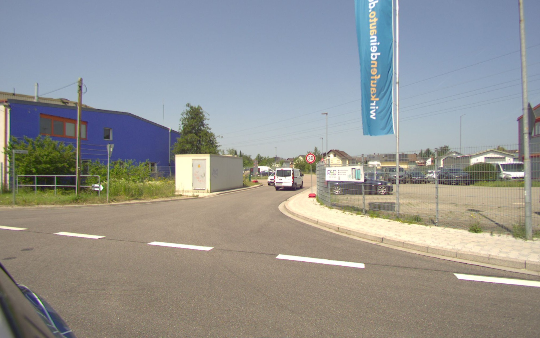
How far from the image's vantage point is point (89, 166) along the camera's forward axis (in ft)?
74.9

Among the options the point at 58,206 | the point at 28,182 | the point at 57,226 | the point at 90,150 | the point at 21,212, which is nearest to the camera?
the point at 57,226

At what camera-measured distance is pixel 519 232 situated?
6791mm

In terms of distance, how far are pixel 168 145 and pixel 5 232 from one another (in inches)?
1178

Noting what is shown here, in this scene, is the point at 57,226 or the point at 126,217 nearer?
the point at 57,226

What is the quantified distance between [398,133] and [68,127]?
26256 mm

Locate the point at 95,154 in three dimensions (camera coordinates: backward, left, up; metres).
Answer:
(-26.42, 16.07, 1.21)

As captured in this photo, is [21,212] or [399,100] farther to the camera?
[21,212]

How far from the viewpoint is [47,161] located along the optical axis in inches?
792

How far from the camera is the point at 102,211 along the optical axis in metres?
12.9

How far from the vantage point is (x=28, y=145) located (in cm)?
2031

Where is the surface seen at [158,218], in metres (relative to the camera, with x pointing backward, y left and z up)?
(-10.35, 3.96, -1.80)

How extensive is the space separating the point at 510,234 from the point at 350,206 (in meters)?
6.73

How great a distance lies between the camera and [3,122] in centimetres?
2009

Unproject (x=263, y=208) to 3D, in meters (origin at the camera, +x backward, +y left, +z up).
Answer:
(-14.00, 0.12, -1.95)

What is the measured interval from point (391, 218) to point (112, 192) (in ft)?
50.8

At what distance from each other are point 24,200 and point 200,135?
21596 mm

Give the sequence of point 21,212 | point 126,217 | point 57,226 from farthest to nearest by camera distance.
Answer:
point 21,212 → point 126,217 → point 57,226

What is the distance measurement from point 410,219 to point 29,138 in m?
25.8

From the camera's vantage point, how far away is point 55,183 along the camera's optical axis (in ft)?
67.2

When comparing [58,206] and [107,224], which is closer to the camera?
[107,224]

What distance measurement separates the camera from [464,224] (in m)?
7.95

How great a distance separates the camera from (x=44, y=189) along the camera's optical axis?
67.2 feet
